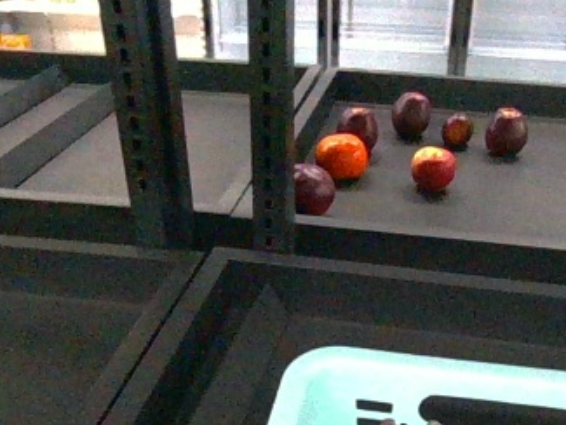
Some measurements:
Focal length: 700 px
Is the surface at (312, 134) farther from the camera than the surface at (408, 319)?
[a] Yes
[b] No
a
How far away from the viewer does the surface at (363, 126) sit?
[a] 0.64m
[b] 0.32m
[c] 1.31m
c
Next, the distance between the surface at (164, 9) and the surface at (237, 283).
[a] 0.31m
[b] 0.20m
a
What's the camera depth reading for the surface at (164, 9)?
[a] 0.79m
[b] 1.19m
a
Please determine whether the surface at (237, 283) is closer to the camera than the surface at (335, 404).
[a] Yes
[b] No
b
